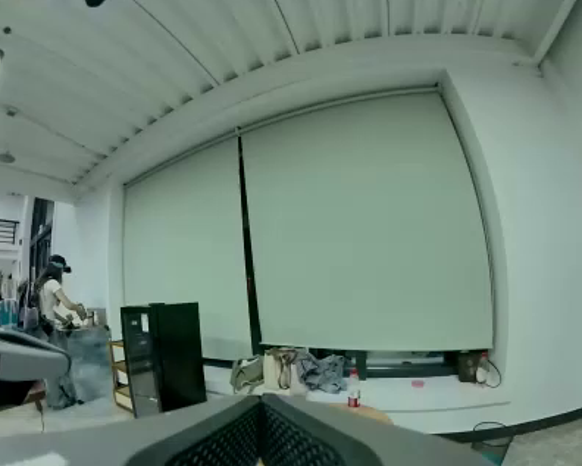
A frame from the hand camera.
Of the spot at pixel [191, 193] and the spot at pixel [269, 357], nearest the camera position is the spot at pixel [269, 357].
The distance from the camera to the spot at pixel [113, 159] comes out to 2.3 meters.
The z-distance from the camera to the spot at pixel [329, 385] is 1.2 meters.
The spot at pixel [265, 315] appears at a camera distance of 1.7 meters.
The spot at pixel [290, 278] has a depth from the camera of 1.6 meters.
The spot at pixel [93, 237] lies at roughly 2.2 meters from the camera.
